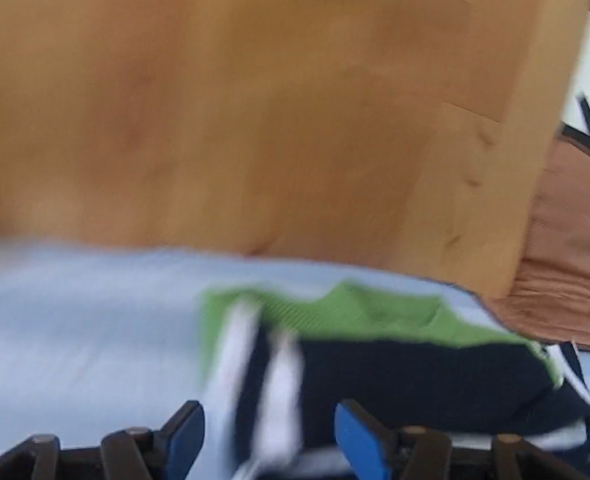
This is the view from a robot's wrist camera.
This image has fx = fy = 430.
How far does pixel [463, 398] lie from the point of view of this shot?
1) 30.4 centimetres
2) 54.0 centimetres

1

